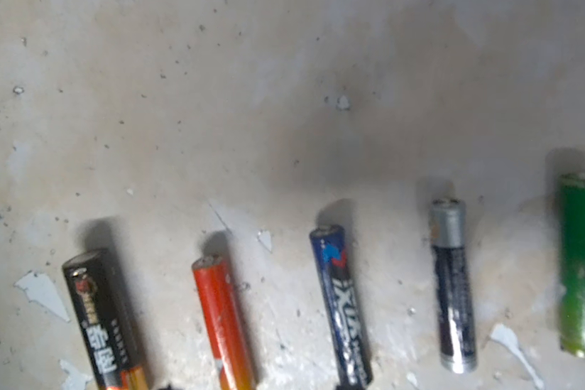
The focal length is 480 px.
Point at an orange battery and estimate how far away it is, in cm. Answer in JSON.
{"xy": [211, 266], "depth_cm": 13.6}
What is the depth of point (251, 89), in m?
0.137
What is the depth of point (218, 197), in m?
0.143
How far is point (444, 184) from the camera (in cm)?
13.0
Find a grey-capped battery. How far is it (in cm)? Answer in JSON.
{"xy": [447, 210], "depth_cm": 12.3}
